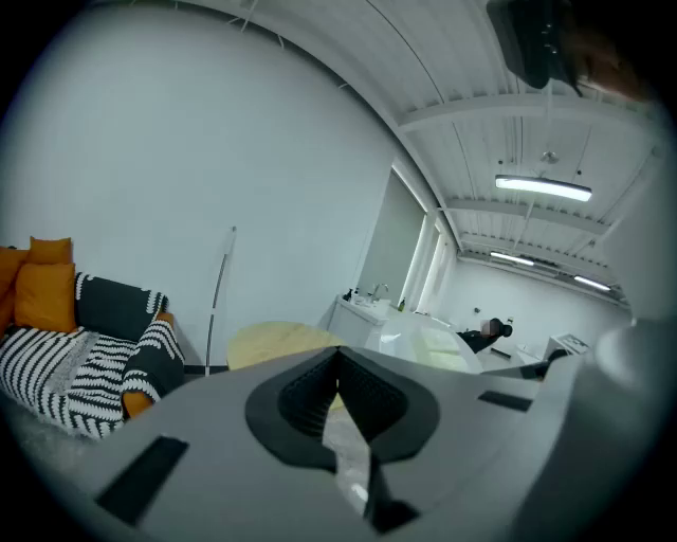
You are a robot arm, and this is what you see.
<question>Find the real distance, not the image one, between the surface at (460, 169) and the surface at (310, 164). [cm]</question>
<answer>227 cm.</answer>
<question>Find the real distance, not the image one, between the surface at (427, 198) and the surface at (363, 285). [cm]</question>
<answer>196 cm.</answer>
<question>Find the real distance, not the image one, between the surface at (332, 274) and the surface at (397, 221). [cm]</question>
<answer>142 cm.</answer>
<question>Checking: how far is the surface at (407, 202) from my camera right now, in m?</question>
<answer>2.33 m.</answer>
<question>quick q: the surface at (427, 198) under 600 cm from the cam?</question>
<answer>Yes.</answer>
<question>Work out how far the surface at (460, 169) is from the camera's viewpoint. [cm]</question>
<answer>179 cm.</answer>
